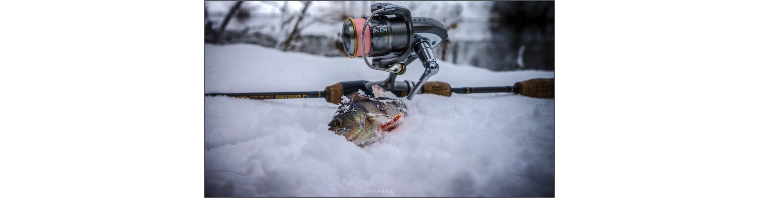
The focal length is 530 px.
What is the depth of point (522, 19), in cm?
69.1
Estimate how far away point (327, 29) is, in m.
0.69
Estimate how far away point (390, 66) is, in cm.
66.3
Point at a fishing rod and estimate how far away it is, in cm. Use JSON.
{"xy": [427, 88], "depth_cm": 67.5}
